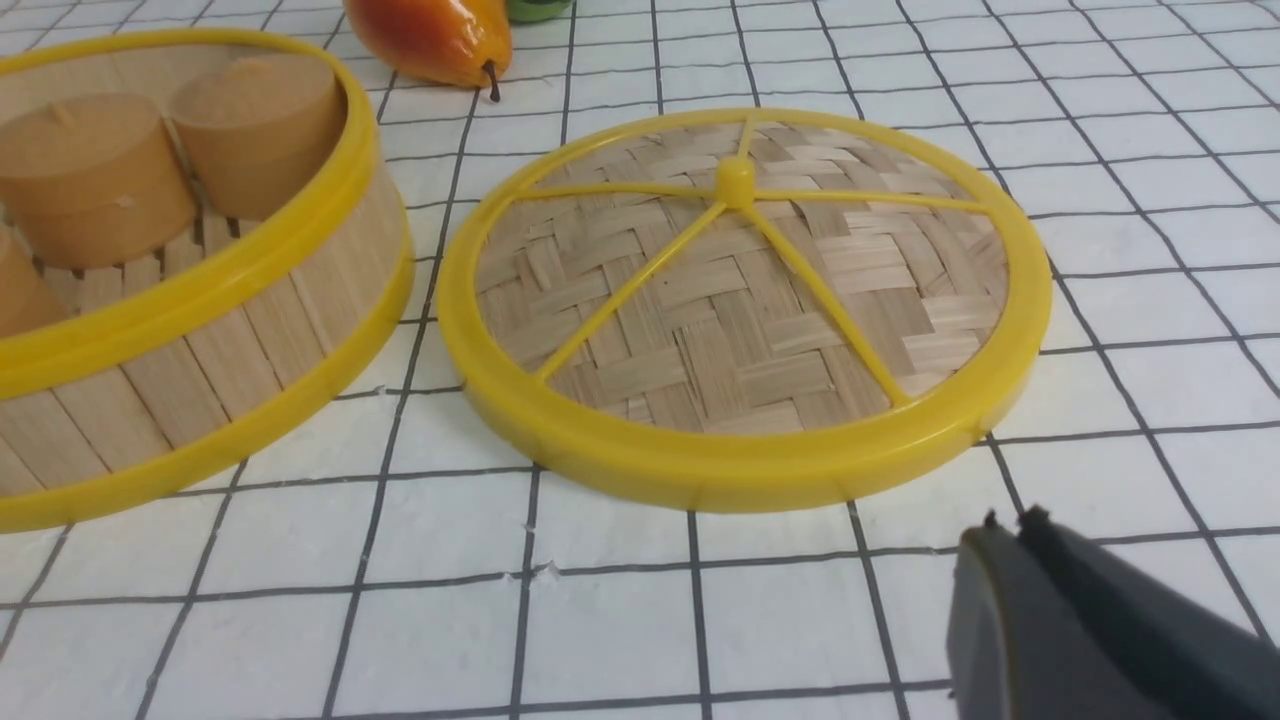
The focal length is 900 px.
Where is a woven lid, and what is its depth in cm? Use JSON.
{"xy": [740, 351], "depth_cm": 28.0}
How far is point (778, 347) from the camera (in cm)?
28.0
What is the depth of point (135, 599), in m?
0.258
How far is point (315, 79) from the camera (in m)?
0.344
